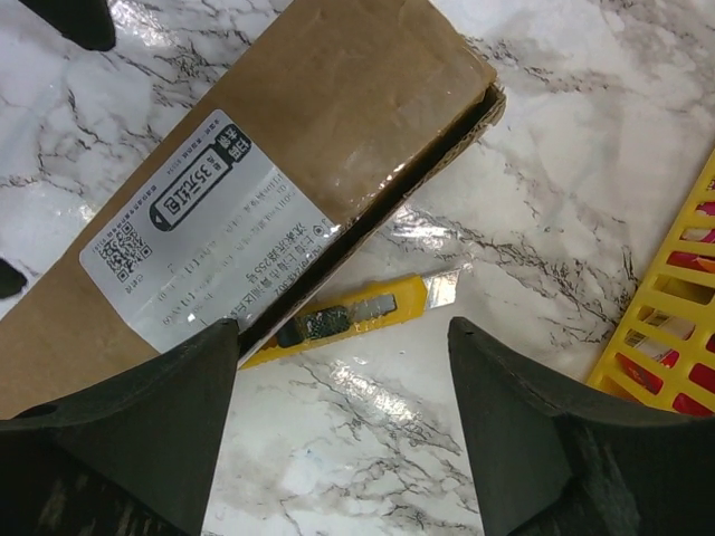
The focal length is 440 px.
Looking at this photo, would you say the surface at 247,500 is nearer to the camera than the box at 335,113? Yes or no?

no

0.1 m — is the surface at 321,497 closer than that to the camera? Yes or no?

no

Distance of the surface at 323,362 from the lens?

~24.8 cm

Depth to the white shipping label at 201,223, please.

~15.1 cm

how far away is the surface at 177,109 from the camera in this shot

~21.9 cm

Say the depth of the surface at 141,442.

~8.3 cm

